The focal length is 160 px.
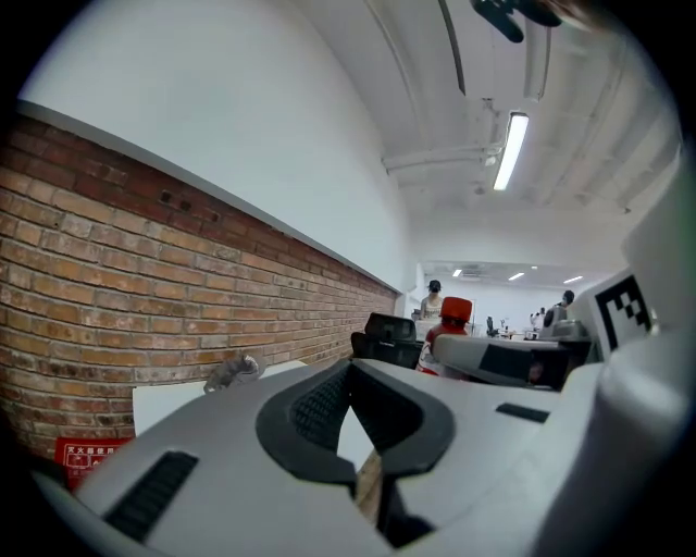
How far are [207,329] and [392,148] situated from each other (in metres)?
2.535

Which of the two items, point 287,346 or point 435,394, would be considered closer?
point 435,394

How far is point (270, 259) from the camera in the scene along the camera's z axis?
741 mm

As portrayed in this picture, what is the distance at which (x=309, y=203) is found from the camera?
2.475 ft

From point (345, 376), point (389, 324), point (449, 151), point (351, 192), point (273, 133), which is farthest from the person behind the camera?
point (449, 151)

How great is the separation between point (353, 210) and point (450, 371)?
3.941 ft

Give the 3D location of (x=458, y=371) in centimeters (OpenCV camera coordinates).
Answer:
(8.6, 7.2, 10.3)

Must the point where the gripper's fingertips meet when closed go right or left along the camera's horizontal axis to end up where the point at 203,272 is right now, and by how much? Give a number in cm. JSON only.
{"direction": "left", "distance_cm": 52.8}

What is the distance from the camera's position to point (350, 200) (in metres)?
1.108

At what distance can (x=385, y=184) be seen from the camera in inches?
71.51

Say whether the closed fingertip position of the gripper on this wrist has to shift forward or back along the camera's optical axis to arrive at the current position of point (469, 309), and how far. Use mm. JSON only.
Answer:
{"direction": "forward", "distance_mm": 20}

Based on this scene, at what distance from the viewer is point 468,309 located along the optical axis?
0.425 ft

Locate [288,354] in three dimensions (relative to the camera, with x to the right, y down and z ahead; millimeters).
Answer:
(-335, 429, 854)

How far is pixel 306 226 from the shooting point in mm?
748

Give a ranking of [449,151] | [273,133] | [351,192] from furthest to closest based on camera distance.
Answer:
[449,151], [351,192], [273,133]

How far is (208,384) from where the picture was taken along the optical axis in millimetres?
410

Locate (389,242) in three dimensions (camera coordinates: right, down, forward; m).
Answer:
(0.537, -0.468, 2.029)

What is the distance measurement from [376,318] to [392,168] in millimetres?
1897

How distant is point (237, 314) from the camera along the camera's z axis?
0.604 m

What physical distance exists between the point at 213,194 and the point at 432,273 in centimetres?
697.5

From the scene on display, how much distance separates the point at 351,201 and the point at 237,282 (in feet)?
3.001

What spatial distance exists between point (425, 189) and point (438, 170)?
523 mm

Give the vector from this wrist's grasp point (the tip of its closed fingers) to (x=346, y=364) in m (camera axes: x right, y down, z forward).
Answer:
(-0.009, 0.003, -0.010)

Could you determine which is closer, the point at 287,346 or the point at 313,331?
the point at 287,346

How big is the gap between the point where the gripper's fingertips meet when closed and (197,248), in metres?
0.661

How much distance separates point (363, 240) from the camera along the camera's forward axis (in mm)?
1333

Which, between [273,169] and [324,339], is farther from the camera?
[324,339]
